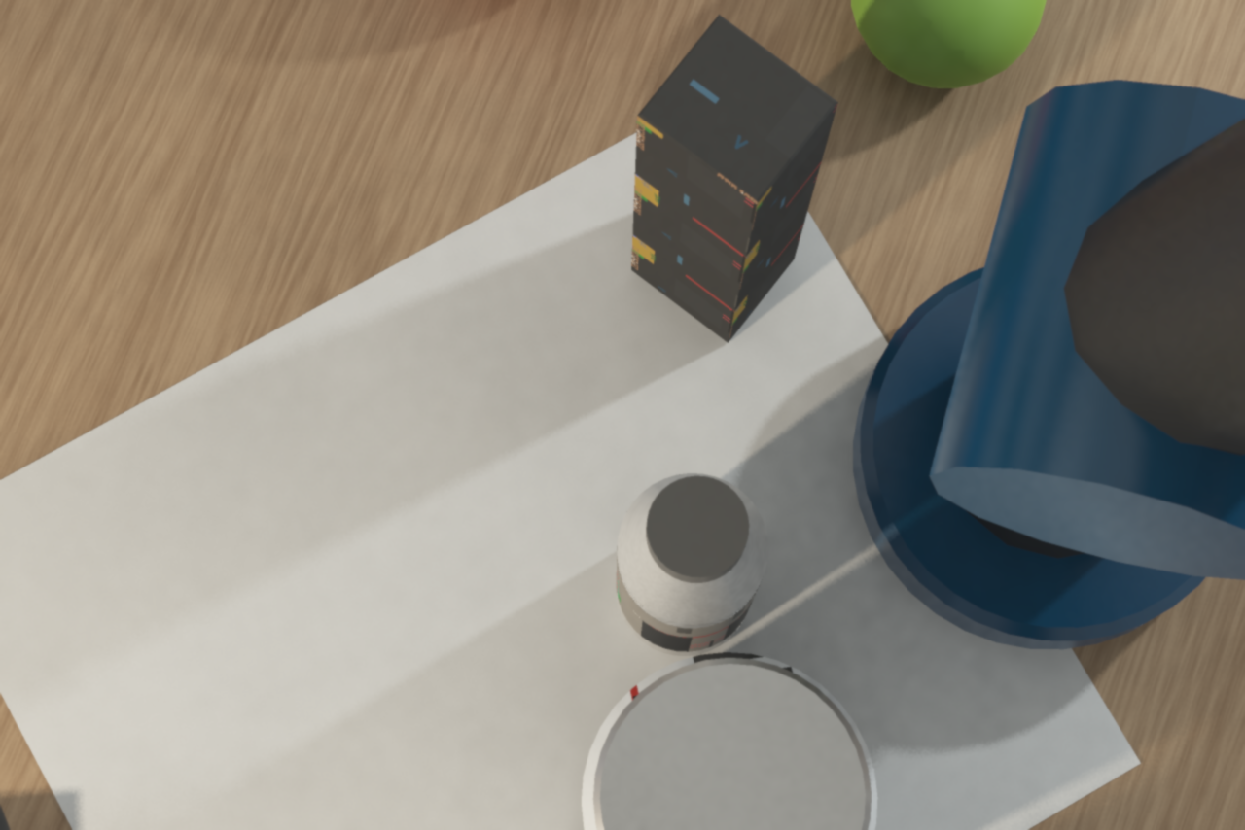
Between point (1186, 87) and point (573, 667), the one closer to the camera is point (1186, 87).
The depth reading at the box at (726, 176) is 0.756 m.
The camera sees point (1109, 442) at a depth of 0.677 m.
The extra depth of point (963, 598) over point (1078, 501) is 0.179 m.
